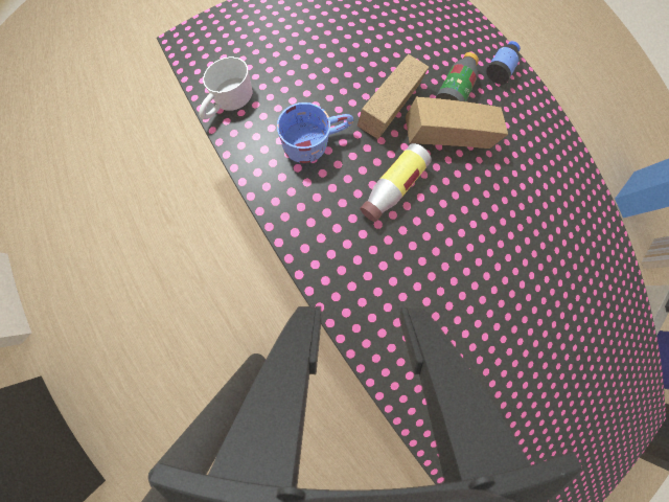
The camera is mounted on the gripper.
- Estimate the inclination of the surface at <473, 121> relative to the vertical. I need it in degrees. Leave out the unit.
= 90
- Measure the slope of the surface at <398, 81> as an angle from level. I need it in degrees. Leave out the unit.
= 0
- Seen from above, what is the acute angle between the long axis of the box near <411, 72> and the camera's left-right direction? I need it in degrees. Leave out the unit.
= 56
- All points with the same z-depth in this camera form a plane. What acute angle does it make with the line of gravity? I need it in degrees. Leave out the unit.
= 83
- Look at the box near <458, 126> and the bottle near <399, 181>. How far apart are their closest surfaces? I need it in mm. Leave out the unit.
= 15
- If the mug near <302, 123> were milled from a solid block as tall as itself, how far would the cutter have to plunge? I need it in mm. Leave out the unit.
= 53
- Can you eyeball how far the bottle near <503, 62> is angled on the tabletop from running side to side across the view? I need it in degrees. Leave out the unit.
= 54
